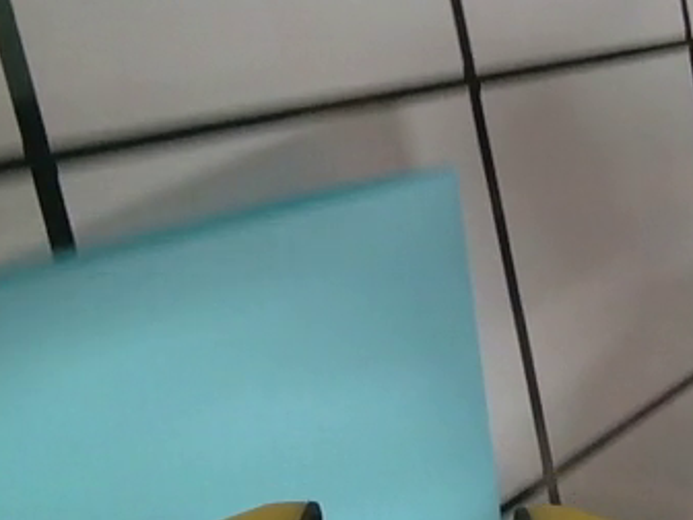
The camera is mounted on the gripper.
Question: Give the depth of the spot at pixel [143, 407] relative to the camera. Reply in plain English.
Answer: From the viewpoint of this photo, the spot at pixel [143, 407] is 5.6 inches away.

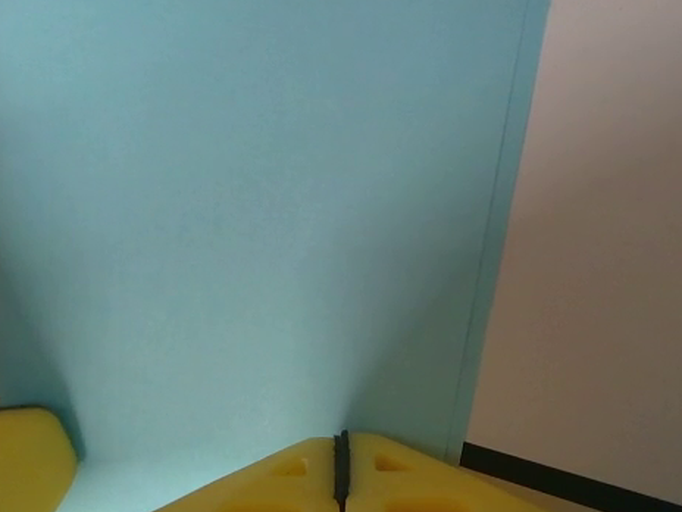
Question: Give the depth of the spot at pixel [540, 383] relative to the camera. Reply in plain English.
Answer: From the viewpoint of this photo, the spot at pixel [540, 383] is 3.0 inches away.

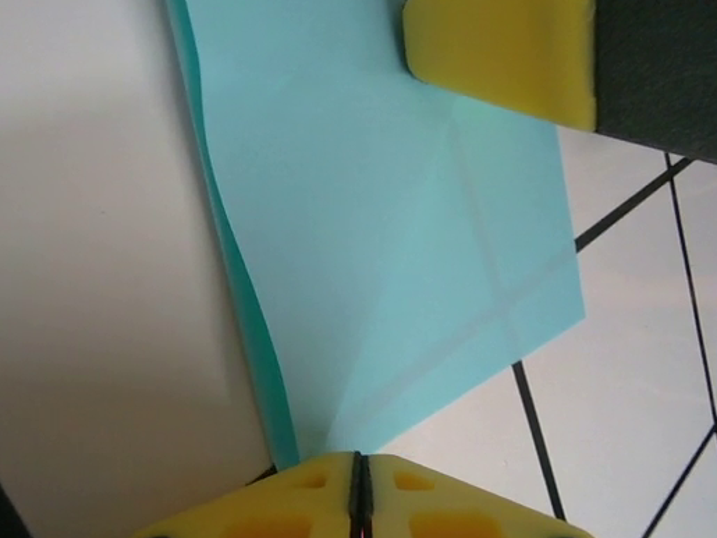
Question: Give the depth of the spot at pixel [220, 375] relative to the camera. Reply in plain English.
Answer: From the viewpoint of this photo, the spot at pixel [220, 375] is 3.4 inches away.

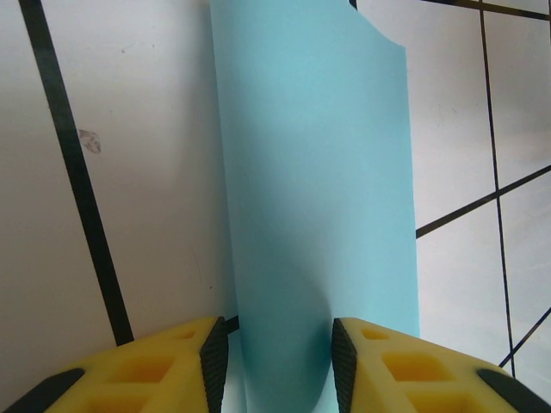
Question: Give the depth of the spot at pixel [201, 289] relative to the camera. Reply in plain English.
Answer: From the viewpoint of this photo, the spot at pixel [201, 289] is 3.6 inches away.

